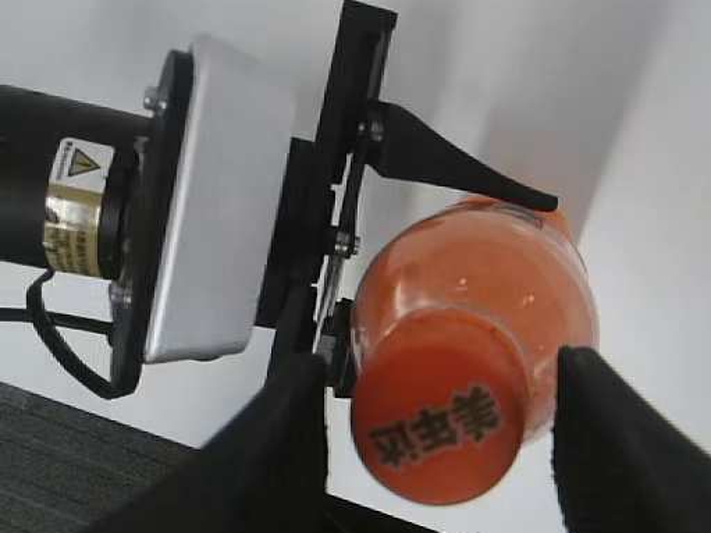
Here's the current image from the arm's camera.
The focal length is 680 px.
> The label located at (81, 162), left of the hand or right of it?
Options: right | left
left
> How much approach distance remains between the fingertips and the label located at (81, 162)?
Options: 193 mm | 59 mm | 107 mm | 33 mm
107 mm
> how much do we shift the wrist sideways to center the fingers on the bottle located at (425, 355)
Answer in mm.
left: 3 mm
